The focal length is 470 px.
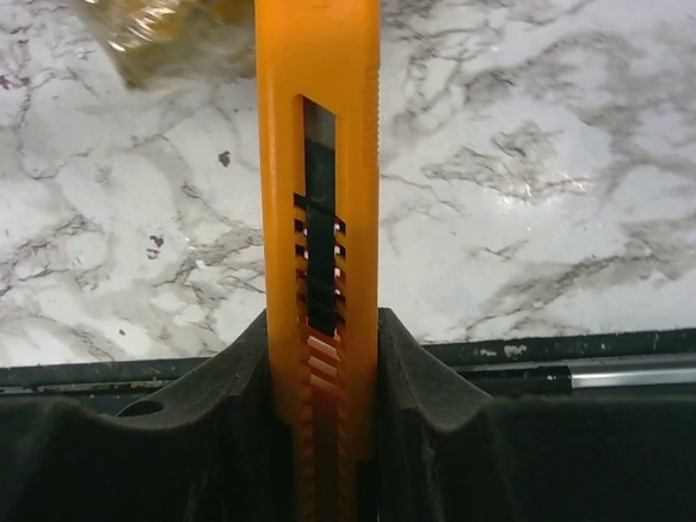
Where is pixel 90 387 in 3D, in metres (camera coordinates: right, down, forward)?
(-0.215, 0.105, 0.389)

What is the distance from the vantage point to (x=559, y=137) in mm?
250

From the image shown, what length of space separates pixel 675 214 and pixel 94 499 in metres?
0.298

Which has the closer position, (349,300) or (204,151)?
(349,300)

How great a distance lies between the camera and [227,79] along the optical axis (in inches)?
10.61

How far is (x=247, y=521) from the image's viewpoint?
0.078 metres

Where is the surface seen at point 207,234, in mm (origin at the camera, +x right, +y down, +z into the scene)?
(-93, -17, 310)

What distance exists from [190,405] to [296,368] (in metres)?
0.025

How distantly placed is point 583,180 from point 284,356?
224 millimetres

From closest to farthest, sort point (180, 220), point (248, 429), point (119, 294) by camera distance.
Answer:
point (248, 429) < point (180, 220) < point (119, 294)

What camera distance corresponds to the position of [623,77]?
23.3 centimetres

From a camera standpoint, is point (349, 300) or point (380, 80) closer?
point (349, 300)

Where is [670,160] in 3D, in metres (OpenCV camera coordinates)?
(0.171, -0.053, 0.244)

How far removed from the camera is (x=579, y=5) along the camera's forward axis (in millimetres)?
225

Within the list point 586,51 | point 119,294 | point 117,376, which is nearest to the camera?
point 586,51

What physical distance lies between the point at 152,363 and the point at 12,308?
119mm

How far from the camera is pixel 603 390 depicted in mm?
301

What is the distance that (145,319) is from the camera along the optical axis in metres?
0.347

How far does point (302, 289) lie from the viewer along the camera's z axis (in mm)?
92

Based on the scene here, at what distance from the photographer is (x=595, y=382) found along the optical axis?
0.984 feet

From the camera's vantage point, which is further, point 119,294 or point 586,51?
point 119,294

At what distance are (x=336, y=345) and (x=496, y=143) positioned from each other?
199 millimetres
